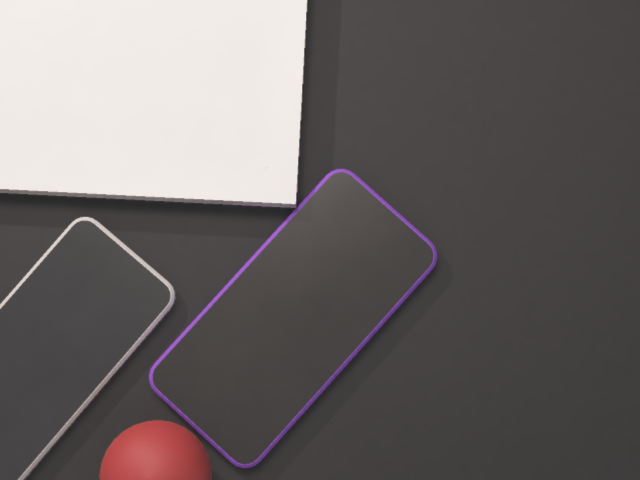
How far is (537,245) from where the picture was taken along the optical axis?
0.65m

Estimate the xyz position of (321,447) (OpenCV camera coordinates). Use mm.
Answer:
(1, 111, 636)

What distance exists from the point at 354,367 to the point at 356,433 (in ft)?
0.12

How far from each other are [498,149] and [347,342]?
13.5 centimetres

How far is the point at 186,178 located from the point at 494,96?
0.577ft

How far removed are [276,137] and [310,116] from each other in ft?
0.07

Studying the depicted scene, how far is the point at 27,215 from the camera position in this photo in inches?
25.65

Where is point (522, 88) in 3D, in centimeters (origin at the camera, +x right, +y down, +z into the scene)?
(11.2, -8.4, 65.8)

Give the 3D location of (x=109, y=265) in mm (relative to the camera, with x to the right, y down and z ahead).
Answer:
(-113, 14, 640)

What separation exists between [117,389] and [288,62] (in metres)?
0.20

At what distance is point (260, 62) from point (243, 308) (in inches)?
5.38

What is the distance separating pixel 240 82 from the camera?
0.66m

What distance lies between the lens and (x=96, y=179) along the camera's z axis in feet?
2.13

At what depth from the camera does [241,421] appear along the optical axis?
0.63 meters

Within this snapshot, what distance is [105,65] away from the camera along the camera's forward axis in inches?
25.89

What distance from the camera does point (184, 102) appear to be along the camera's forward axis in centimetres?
65.5

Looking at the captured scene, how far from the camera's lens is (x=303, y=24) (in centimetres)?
64.7

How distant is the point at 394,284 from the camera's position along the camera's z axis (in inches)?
25.12
